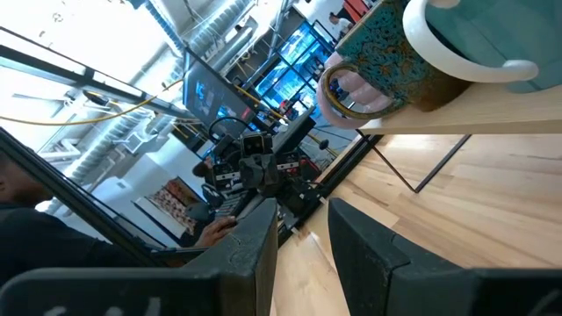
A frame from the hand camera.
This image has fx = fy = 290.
> What does the arm have to do, in the gripper's frame, to bring its fingertips to the dark mug at pixel (379, 55)?
right 3.1 inches, then up 2.1 inches, then forward 6.8 inches
